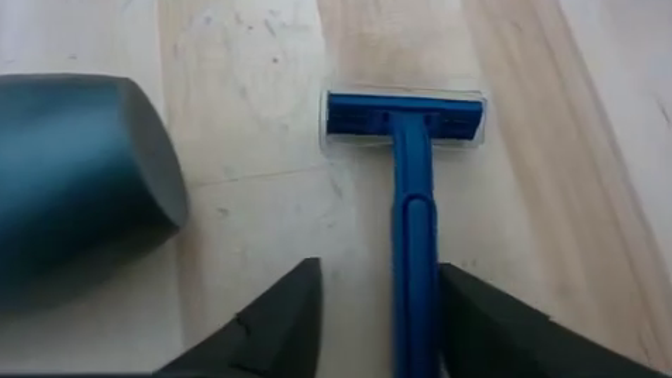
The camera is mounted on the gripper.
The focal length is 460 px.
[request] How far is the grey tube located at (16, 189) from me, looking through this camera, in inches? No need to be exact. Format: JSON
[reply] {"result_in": 3}
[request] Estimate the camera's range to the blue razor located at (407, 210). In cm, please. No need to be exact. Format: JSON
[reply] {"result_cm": 10}
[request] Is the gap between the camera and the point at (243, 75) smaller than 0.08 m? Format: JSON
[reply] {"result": false}
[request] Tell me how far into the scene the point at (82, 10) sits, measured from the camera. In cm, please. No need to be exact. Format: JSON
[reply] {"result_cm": 13}
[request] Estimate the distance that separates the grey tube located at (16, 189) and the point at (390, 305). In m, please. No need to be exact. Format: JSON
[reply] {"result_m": 0.08}
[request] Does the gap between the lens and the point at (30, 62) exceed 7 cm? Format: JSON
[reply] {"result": true}
